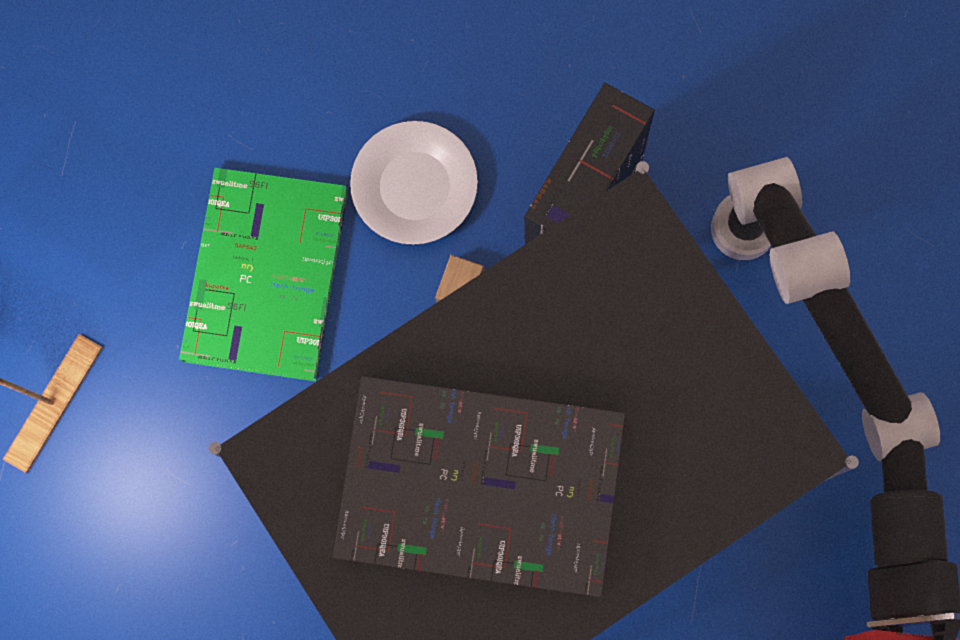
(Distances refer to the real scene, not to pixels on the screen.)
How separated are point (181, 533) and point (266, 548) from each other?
3.75 inches

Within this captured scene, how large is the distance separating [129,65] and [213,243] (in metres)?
0.242

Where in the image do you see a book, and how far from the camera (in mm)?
(480, 486), 1176 mm

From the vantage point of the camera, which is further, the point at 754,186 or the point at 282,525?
the point at 754,186

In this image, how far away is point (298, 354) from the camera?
1.733 m

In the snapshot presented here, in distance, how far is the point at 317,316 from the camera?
173.9 cm

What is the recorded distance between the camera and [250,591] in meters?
1.709

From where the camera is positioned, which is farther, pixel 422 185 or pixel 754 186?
pixel 422 185

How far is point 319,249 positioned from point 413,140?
16.4cm

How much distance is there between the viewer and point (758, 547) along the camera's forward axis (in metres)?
1.699

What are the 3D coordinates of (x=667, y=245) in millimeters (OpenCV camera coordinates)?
(146, -58, 1226)

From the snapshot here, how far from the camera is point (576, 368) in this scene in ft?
3.973

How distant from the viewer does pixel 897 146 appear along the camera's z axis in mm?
1772

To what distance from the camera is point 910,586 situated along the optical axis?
4.960 feet

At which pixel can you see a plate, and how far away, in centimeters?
(413, 182), 177.9 centimeters

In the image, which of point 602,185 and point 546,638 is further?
point 602,185

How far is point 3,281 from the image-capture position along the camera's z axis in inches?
70.04

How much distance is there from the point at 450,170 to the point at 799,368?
1.464 ft

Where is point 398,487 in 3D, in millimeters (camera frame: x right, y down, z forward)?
(-61, 125, 1178)
